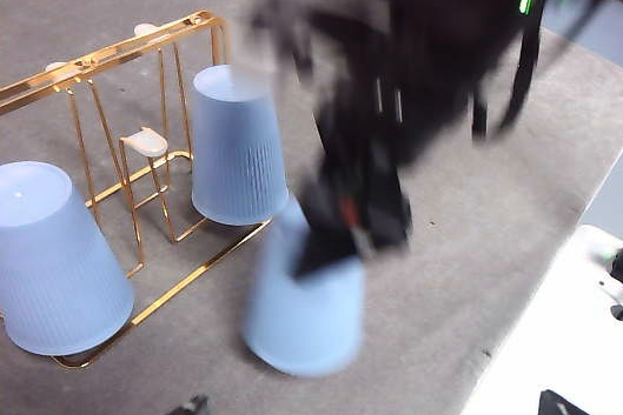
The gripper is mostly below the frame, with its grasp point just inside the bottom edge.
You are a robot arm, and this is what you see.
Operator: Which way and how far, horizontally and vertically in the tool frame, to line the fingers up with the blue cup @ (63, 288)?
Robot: Move the gripper 19.2 centimetres left and 4.9 centimetres down.
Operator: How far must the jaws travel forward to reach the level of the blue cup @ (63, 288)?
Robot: Still 20.1 centimetres.
